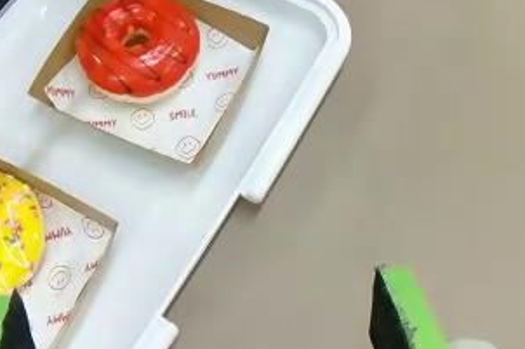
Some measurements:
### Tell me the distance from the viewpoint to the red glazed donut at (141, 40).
About 488 mm.

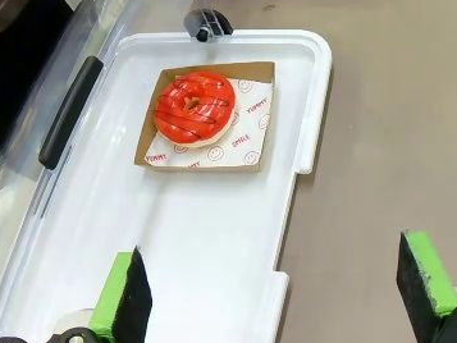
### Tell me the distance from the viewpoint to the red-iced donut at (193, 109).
About 499 mm.

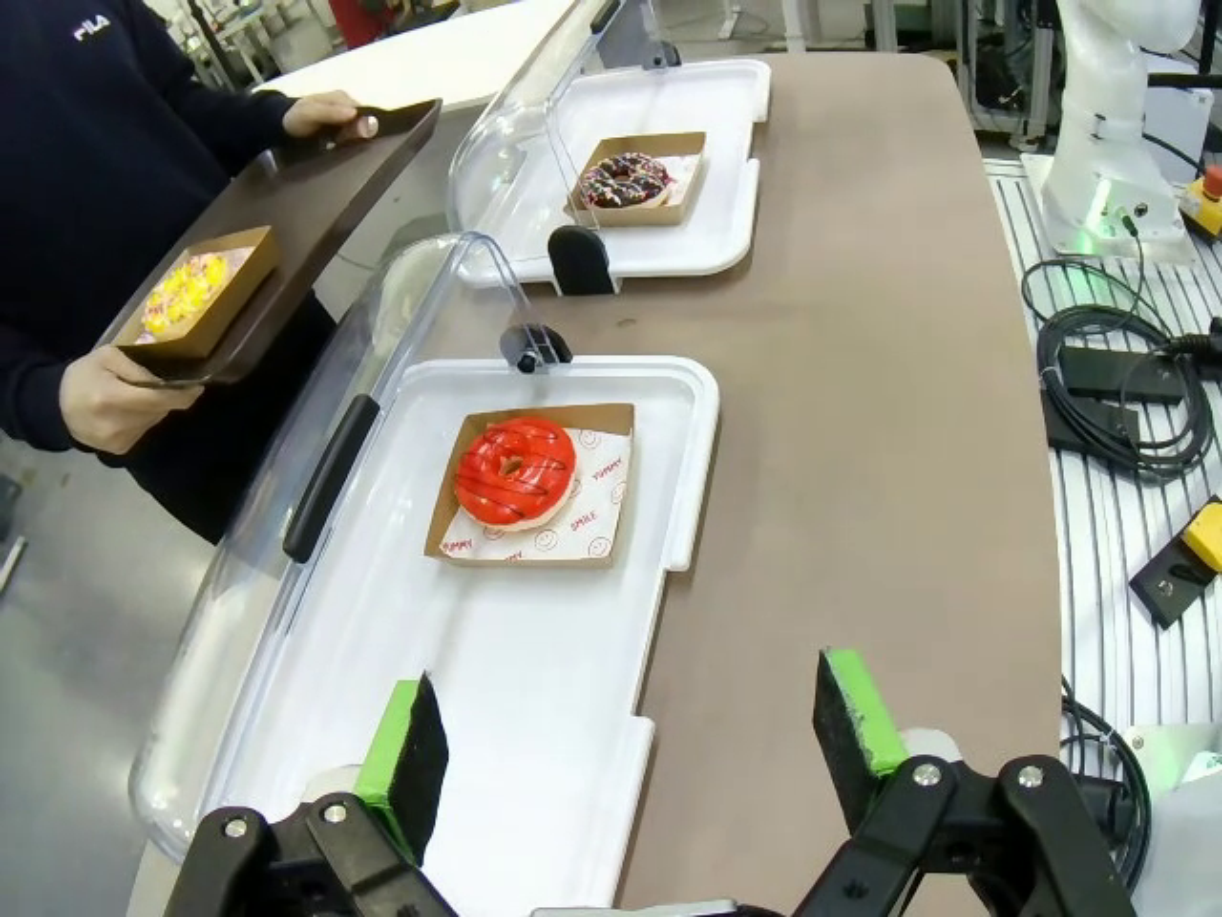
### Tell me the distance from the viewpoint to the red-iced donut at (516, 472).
About 500 mm.

